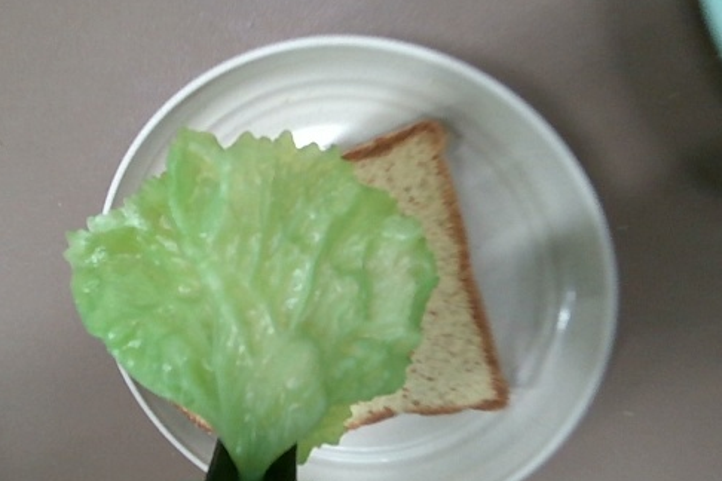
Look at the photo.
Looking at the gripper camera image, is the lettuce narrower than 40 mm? No
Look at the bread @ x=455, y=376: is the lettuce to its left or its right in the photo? Left
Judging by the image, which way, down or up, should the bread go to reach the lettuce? Up
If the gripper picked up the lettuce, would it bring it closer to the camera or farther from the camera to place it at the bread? Farther
